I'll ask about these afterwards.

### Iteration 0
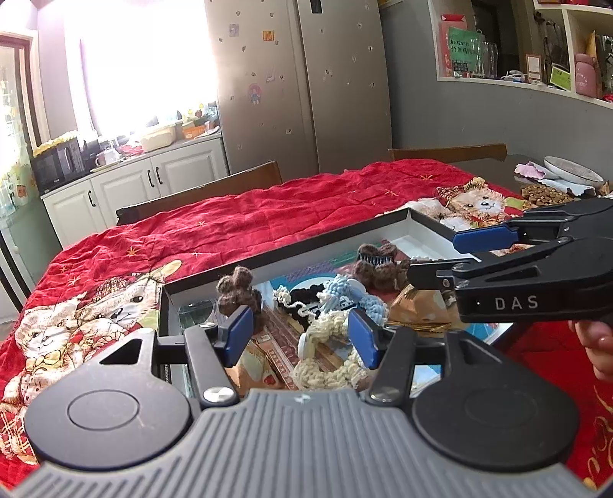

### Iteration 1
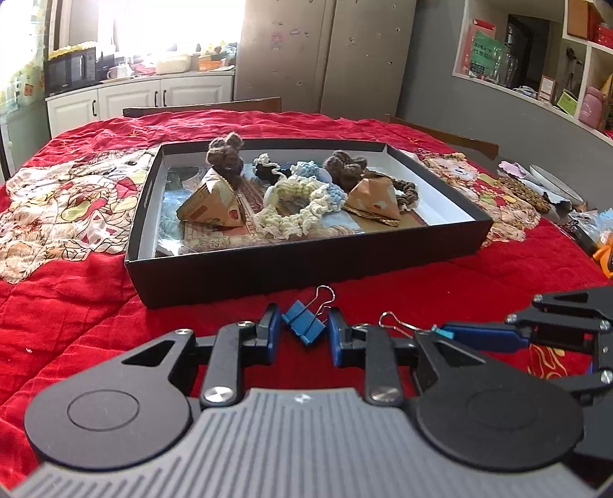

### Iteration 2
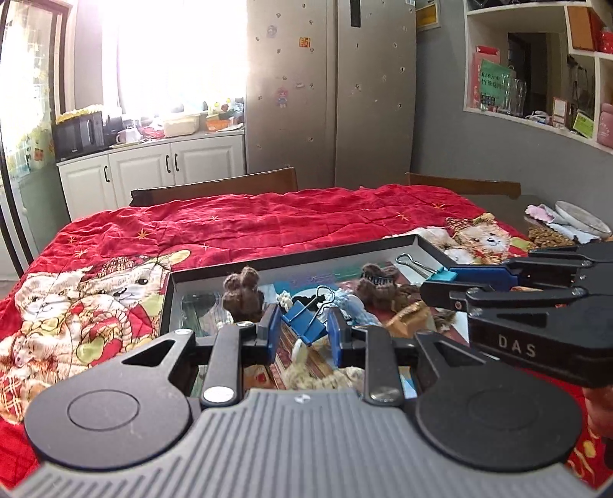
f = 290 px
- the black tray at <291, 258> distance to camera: 32.5 centimetres
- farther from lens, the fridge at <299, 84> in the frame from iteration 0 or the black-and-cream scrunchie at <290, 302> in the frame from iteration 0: the fridge
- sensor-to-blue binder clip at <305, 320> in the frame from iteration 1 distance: 14.3 centimetres
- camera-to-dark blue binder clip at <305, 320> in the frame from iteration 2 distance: 14.3 centimetres
